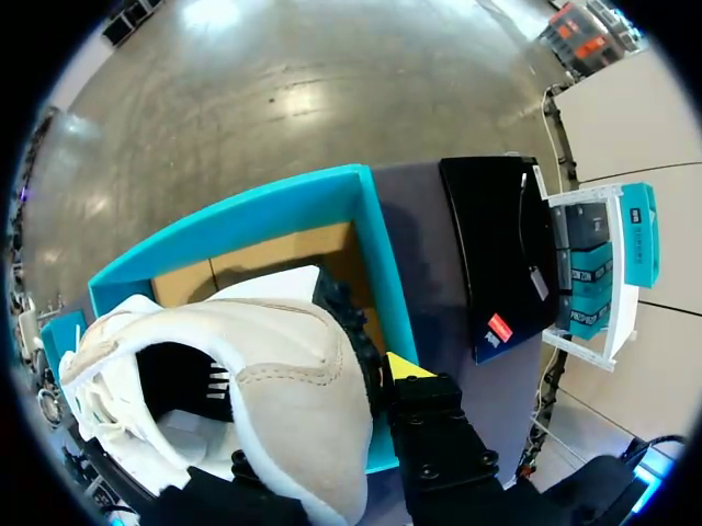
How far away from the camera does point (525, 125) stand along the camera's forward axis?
1207 mm

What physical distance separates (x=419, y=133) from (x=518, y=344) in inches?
46.56

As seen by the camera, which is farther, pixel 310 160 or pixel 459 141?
pixel 459 141

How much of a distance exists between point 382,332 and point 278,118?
1249 millimetres

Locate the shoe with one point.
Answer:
[275,374]

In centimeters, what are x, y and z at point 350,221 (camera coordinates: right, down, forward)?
(-2.1, -6.2, 29.4)

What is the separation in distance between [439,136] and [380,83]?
49.0 centimetres

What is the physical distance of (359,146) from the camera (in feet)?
3.510

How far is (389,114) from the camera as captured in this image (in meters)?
1.076

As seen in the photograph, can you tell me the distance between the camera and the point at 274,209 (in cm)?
18.5

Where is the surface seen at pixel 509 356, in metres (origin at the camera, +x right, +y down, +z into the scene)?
(0.264, 0.161, 0.347)

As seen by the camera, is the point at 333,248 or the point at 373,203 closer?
the point at 373,203

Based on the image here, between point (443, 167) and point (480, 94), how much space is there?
1.553 m

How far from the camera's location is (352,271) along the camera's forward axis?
0.984 feet

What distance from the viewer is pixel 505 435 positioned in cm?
37.2

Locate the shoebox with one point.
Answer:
(373, 252)

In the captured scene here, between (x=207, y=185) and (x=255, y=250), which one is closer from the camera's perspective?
(x=255, y=250)

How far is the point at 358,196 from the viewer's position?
0.607 feet

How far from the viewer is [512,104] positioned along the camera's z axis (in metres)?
1.183
